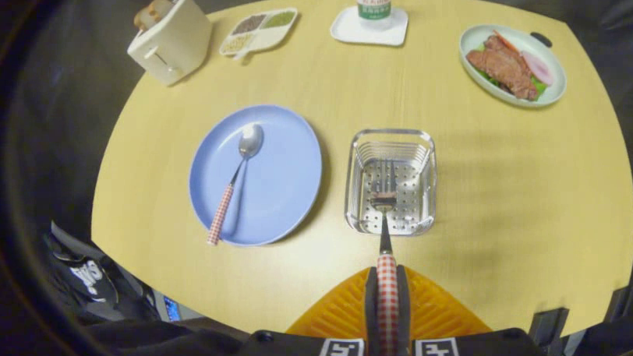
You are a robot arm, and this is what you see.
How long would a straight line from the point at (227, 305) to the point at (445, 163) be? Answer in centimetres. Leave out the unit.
40.6
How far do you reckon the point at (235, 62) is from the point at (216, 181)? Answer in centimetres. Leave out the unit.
28.1
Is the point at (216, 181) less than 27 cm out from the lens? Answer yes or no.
No
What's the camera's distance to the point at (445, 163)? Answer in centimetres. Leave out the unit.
30.2
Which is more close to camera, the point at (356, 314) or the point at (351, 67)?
point at (356, 314)
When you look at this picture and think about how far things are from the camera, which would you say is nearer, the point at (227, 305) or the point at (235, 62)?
point at (227, 305)
